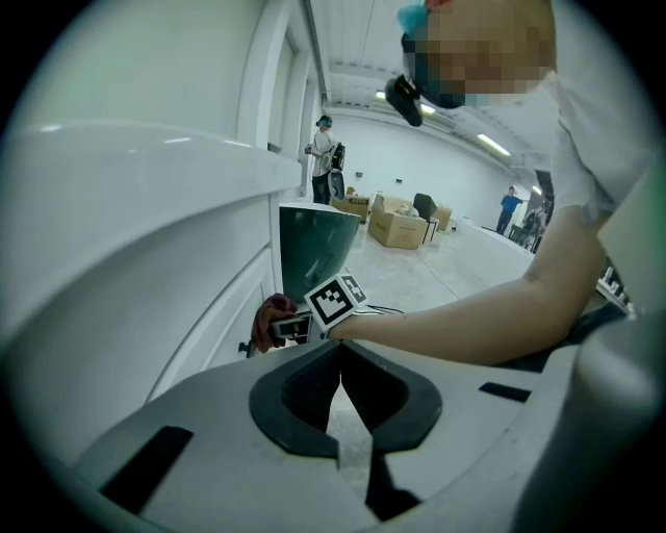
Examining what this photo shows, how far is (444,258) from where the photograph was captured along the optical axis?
6.700ft

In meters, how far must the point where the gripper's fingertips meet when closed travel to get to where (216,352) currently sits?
0.156

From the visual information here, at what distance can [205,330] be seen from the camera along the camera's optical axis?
4.82 inches

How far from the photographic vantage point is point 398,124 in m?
2.903

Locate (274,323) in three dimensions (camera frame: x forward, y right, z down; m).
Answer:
(0.282, -0.119, 0.114)

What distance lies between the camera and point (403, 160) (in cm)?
342.4

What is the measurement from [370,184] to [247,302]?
169.91 inches

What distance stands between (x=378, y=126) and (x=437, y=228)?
293.3 centimetres

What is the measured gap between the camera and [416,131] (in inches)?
117.95

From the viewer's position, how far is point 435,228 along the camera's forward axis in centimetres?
258.2

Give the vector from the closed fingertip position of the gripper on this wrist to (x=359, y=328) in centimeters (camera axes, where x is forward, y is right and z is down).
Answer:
(11.1, 2.7, 4.1)

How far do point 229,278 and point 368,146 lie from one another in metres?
4.400

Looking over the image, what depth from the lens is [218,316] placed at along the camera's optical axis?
144 millimetres

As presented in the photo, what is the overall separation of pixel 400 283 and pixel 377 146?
3.668m

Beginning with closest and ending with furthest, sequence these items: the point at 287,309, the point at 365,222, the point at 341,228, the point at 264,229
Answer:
1. the point at 264,229
2. the point at 287,309
3. the point at 341,228
4. the point at 365,222

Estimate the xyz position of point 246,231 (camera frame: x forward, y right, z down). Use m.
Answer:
(0.194, -0.121, -0.045)

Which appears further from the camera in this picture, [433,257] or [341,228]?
[433,257]

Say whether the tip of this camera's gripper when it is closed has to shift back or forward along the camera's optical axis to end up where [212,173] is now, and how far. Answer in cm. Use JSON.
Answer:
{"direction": "back", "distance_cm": 3.7}

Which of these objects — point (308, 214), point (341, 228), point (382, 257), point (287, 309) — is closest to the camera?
point (287, 309)

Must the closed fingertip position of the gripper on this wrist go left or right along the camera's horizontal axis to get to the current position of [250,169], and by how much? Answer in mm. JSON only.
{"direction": "left", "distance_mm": 81}

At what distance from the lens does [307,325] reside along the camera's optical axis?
25.4 cm

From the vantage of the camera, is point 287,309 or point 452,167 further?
point 452,167

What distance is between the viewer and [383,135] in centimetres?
313.7

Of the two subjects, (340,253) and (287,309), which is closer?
(287,309)

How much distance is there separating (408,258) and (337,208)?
168.7 centimetres

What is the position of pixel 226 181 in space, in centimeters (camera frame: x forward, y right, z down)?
(8.7, -7.4, -5.6)

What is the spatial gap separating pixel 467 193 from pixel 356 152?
11.520 feet
